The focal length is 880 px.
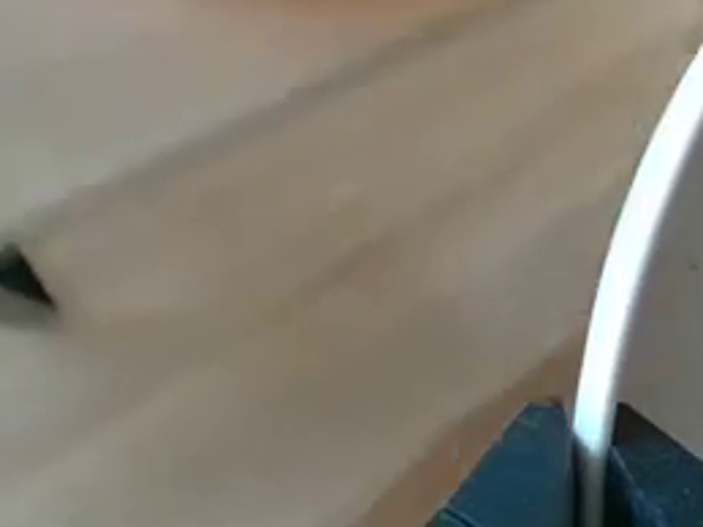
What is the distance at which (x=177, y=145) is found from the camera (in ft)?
1.007

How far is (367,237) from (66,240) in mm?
97

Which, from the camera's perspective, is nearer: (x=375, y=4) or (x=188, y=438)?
(x=188, y=438)

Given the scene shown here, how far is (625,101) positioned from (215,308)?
18.4cm

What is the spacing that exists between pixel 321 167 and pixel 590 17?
0.132 meters

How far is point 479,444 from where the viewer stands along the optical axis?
31.9 centimetres

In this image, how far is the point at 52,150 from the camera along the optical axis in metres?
0.297

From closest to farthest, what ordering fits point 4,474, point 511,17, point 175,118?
1. point 4,474
2. point 175,118
3. point 511,17

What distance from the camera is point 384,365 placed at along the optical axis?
0.314m

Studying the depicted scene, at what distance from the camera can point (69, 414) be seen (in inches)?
11.33

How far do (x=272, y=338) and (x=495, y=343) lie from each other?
3.23 inches

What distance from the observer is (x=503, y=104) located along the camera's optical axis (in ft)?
1.114

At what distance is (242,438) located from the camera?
299mm

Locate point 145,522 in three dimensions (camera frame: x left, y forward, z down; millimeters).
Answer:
(63, 289, 82)

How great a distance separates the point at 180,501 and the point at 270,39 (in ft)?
0.521

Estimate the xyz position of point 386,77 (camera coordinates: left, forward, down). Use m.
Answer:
(-0.014, 0.329, -0.068)

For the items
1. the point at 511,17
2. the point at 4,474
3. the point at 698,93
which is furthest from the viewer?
the point at 511,17

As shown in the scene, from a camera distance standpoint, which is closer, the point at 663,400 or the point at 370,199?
the point at 663,400

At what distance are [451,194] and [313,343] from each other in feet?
0.250

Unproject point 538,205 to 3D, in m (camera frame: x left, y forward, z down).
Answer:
(-0.073, 0.338, -0.023)

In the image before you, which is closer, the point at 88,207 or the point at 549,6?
the point at 88,207

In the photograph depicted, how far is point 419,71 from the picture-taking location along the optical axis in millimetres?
332

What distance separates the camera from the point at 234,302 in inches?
12.00
